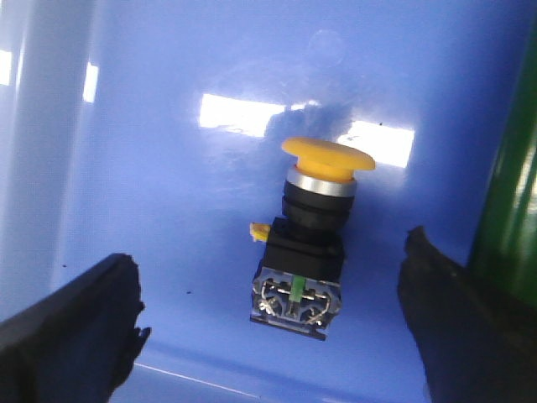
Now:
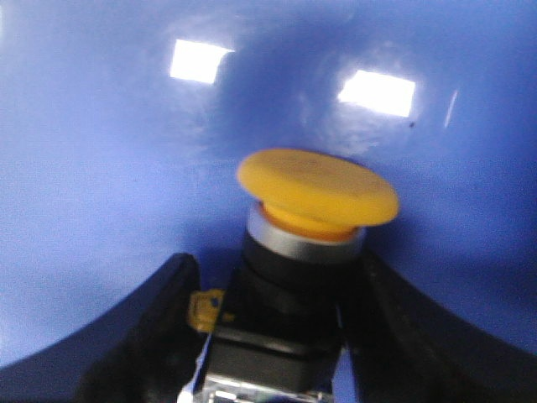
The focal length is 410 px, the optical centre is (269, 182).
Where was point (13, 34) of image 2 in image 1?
[132, 73]
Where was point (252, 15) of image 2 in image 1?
[274, 60]
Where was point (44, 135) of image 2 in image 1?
[147, 133]
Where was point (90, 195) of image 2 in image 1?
[172, 170]
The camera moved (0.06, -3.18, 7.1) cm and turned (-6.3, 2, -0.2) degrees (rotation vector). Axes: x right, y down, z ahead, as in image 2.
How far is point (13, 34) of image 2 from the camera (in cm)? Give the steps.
In image 1: (132, 73)
Lens distortion: small
Corrected for the turn = (132, 73) rotated by (6.3, -2, 0.2) degrees = (111, 21)
Shift in x = 111 - 13 = 98 px
Pixels from centre = 111 - 269 = -158 px
Depth = (focal length * move right - pixels from centre * move ahead) / shift = (410 * 0.06 - (-158) * 7.1) / 98 = (24.6 - (-1121.8)) / 98 = 1146.4 / 98 = 11.7 cm
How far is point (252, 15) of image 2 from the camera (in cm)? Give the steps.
In image 1: (274, 60)
Lens distortion: small
Corrected for the turn = (274, 60) rotated by (6.3, -2, 0.2) degrees = (260, 9)
Shift in x = 260 - 252 = 8 px, too small to triangulate
Depth by eye ~ 11.1 cm
